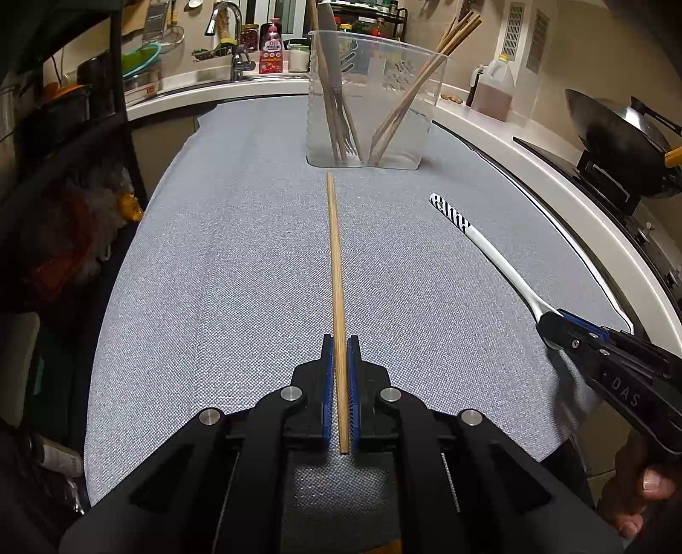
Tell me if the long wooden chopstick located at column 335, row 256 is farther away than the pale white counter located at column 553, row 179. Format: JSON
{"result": false}

